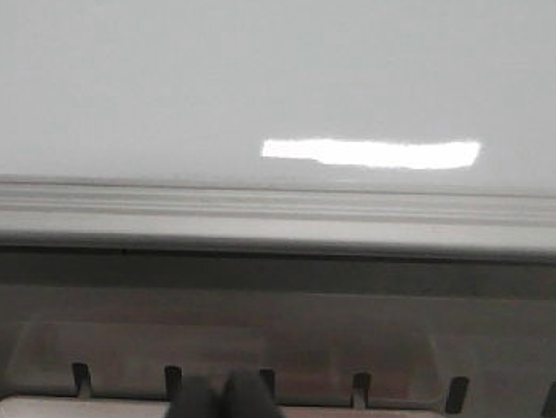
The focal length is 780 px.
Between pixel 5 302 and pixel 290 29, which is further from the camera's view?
pixel 5 302

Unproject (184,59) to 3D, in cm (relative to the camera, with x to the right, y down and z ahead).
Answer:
(-2.8, -4.4, 22.9)

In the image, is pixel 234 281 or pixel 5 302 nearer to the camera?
pixel 234 281

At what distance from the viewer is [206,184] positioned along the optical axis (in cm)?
23.2

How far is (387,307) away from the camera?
291 millimetres

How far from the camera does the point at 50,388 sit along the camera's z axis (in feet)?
1.126

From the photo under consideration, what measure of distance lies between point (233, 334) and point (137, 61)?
0.420 ft

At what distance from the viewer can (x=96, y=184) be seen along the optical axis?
0.757 ft

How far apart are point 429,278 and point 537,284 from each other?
36mm

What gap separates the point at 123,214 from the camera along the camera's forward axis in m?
0.229

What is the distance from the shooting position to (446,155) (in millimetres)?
232

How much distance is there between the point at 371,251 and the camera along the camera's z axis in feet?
0.758

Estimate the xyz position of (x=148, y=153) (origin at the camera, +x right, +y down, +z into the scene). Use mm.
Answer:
(-39, -16, 231)

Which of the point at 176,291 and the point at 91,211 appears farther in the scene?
the point at 176,291

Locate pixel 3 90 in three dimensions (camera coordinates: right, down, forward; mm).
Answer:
(-82, -35, 229)

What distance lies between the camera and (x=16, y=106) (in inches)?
9.02

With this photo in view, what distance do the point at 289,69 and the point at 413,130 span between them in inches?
1.59

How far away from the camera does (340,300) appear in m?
0.287

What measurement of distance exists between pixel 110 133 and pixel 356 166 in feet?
0.242

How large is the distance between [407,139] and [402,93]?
0.044ft

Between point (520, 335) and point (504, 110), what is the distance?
0.118m

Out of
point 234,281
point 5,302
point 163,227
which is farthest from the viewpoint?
point 5,302

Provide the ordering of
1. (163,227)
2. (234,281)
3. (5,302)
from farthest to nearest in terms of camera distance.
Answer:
(5,302), (234,281), (163,227)
